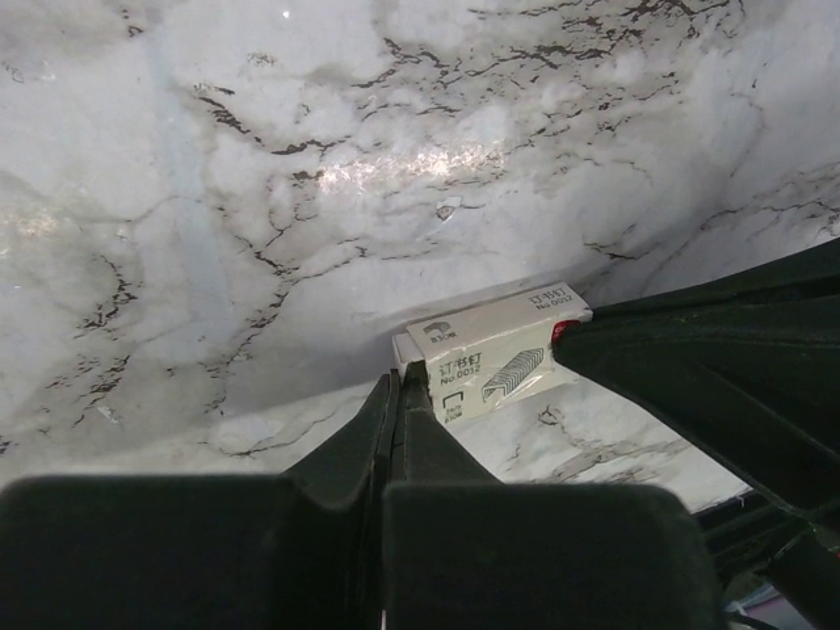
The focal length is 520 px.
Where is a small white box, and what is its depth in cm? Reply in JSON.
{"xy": [486, 353], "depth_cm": 14.6}
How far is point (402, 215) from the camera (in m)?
0.132
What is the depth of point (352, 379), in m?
0.154
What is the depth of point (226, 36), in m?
0.098
